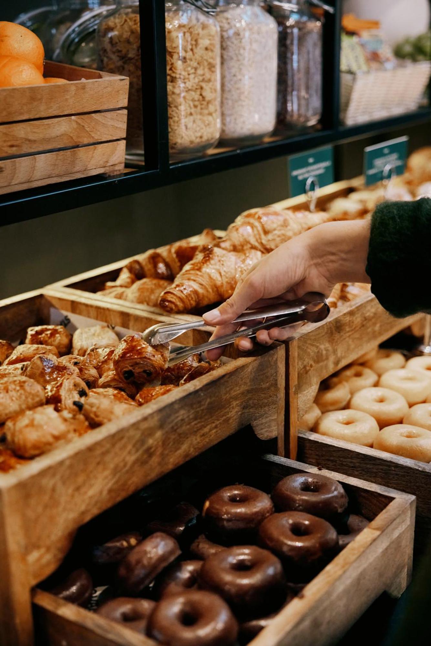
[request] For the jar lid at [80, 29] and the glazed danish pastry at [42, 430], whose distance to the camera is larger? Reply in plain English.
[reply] Looking at the jar lid at [80, 29] and the glazed danish pastry at [42, 430], the one further back is the jar lid.
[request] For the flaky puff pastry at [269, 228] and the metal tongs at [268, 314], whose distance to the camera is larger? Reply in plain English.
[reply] Looking at the flaky puff pastry at [269, 228] and the metal tongs at [268, 314], the one further back is the flaky puff pastry.
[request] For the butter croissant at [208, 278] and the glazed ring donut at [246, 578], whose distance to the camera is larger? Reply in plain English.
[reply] Looking at the butter croissant at [208, 278] and the glazed ring donut at [246, 578], the one further back is the butter croissant.
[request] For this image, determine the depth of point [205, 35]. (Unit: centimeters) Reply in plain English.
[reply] Seen from the camera, point [205, 35] lies at a depth of 129.9 centimeters.
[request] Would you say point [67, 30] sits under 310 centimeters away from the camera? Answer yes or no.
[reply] Yes.
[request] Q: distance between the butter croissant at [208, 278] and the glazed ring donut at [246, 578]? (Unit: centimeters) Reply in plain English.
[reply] The Euclidean distance from the butter croissant at [208, 278] to the glazed ring donut at [246, 578] measures 46.4 centimeters.
